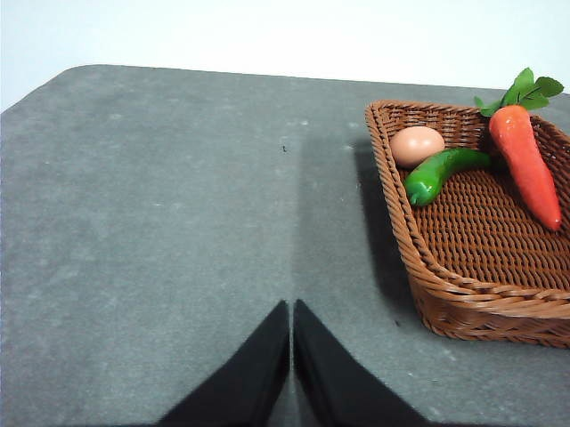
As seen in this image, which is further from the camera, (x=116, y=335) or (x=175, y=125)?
(x=175, y=125)

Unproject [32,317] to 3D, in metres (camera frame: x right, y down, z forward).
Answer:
(-0.160, 0.064, 0.251)

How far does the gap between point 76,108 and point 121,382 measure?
40.9cm

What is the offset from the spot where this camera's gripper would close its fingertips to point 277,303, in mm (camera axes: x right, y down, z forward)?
(-11, 31, 150)

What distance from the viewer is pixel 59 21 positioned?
63.2 cm

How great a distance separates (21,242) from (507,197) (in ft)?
1.378

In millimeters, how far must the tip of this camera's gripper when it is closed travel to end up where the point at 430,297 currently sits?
125

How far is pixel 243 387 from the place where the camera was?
0.076 metres

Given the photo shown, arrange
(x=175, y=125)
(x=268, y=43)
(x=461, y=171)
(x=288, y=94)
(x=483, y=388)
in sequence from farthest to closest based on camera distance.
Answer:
(x=268, y=43) → (x=288, y=94) → (x=175, y=125) → (x=461, y=171) → (x=483, y=388)

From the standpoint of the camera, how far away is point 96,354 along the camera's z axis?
23.3cm

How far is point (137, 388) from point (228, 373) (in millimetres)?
167

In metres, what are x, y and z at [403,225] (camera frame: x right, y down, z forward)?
(0.069, 0.007, 0.250)

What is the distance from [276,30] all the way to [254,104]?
0.530 feet

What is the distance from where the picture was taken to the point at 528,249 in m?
0.324

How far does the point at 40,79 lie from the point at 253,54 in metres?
0.359

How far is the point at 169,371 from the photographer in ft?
0.749

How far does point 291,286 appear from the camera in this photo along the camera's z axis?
0.948 ft

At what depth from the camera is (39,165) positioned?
1.299ft

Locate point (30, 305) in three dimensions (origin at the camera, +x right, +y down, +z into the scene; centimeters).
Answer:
(-16.6, 5.8, 25.8)

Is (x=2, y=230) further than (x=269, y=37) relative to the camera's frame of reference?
No

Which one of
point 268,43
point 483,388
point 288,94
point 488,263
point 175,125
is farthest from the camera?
point 268,43

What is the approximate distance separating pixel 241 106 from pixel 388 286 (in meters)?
0.364

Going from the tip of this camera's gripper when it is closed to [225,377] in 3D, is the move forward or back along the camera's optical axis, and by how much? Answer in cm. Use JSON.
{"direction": "back", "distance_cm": 4.3}

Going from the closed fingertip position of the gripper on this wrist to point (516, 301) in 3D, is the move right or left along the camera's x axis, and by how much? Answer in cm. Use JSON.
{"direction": "right", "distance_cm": 11.2}

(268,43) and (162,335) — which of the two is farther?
(268,43)

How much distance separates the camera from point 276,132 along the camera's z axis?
50.2cm

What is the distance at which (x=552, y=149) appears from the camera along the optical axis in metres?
0.399
